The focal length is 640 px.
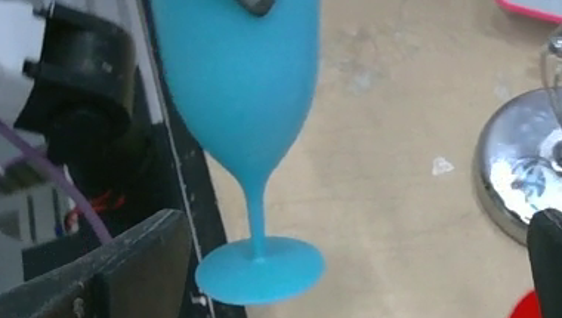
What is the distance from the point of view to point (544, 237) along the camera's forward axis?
0.431ft

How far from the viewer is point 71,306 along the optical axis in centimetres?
9.6

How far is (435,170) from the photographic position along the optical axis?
50.8 centimetres

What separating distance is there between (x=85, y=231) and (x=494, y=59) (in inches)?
14.64

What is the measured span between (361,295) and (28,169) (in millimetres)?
297

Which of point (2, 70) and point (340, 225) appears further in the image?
point (340, 225)

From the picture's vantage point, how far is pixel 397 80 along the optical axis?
0.560m

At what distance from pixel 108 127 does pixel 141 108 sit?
0.453 ft

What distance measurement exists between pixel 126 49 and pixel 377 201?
216mm

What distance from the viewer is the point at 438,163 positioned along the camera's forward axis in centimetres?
51.0

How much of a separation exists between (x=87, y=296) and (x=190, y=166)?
0.451 meters

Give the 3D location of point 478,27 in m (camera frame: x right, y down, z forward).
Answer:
(0.183, -0.122, 0.576)

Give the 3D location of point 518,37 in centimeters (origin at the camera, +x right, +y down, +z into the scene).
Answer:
(21.7, -11.1, 56.3)

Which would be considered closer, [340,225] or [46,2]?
[340,225]

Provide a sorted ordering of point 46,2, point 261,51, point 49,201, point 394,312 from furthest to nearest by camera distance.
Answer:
1. point 46,2
2. point 49,201
3. point 394,312
4. point 261,51

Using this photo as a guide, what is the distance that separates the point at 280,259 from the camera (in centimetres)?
36.8

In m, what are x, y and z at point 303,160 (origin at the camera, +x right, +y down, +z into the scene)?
(0.020, 0.001, 0.533)

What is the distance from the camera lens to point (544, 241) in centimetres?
13.1

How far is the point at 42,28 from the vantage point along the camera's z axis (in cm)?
42.9

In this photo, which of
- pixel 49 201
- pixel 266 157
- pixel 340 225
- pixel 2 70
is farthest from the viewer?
pixel 49 201

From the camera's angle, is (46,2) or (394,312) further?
(46,2)

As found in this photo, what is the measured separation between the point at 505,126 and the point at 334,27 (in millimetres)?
193

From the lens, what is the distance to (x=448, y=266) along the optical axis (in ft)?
1.524
